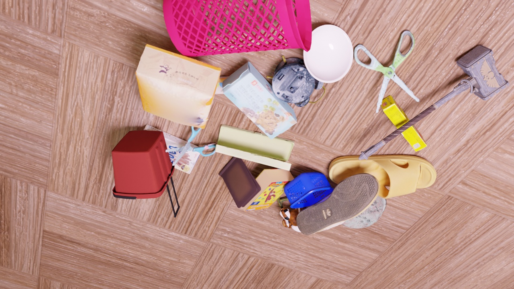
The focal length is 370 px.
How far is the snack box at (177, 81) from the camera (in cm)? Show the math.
Endpoints: (135, 72), (213, 97)
Real span: about 16.7 cm
Apparent span = sqrt((213 - 135)^2 + (97 - 72)^2) = 82 px
Distance = focal length * real span / apparent span = 370 * 16.7 / 82 = 75.4 cm
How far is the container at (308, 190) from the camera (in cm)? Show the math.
Endpoints: (288, 201), (326, 177)
Real span: about 11.2 cm
Apparent span = sqrt((326 - 288)^2 + (201 - 177)^2) = 45 px
Distance = focal length * real span / apparent span = 370 * 11.2 / 45 = 92.1 cm
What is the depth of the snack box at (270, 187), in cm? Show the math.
Endpoints: (241, 208), (290, 171)
Real span: about 15.8 cm
Apparent span = sqrt((290 - 241)^2 + (208 - 171)^2) = 61 px
Distance = focal length * real span / apparent span = 370 * 15.8 / 61 = 95.8 cm
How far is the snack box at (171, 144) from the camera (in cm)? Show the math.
Endpoints: (144, 129), (198, 152)
Real span: about 14.8 cm
Apparent span = sqrt((198 - 144)^2 + (152 - 129)^2) = 59 px
Distance = focal length * real span / apparent span = 370 * 14.8 / 59 = 92.8 cm
